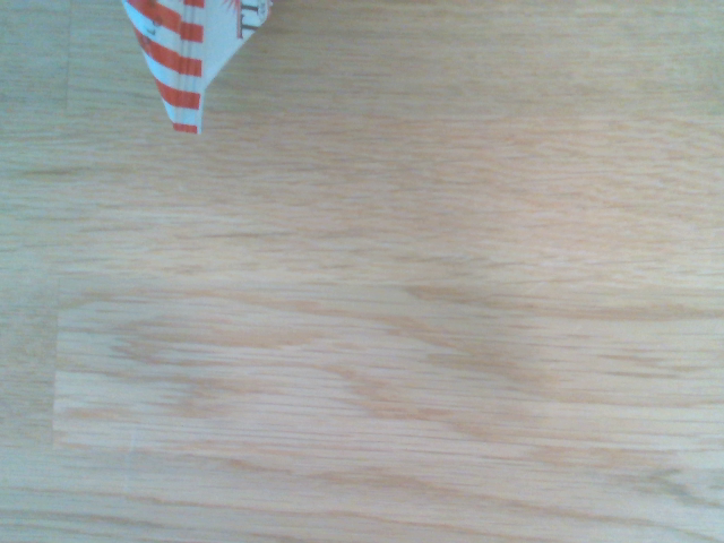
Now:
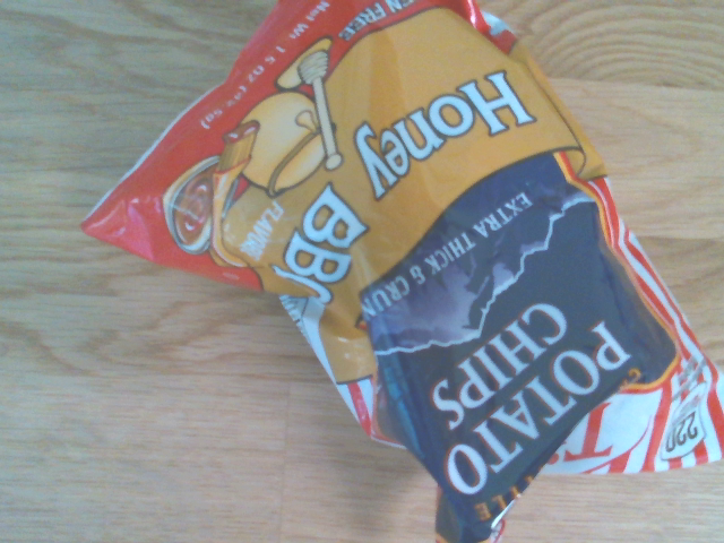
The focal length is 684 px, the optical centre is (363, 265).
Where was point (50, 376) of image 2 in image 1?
out of view
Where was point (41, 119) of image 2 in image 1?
out of view
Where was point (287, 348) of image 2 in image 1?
out of view
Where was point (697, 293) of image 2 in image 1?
out of view
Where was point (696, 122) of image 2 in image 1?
out of view
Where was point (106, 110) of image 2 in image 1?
out of view
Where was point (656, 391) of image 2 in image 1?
out of view
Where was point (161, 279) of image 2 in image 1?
out of view
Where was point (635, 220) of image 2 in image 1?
out of view
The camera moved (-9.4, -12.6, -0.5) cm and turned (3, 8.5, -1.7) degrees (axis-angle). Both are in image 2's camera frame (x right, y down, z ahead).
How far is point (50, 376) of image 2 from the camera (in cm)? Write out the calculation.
Same point in image 1: out of view, so can't triangulate
Depth by eye ≈ 20.0 cm
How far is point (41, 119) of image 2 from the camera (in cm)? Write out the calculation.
Same point in image 1: out of view, so can't triangulate
Depth by eye ≈ 20.7 cm
